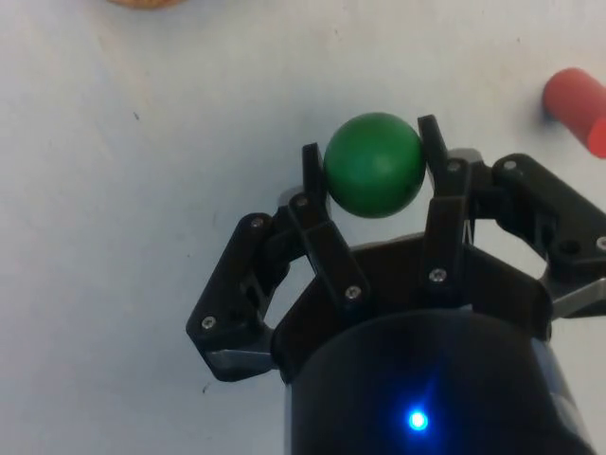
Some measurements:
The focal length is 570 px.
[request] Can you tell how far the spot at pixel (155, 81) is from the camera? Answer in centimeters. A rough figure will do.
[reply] 33 cm.
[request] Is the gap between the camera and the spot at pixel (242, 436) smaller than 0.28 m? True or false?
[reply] False.
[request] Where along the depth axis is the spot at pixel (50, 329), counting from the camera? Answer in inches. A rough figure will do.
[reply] 17 in.
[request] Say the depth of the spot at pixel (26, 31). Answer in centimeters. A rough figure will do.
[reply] 31 cm.
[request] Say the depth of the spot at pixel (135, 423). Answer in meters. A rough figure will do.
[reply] 0.51 m.
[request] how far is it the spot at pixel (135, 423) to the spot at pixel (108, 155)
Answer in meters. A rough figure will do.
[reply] 0.27 m.
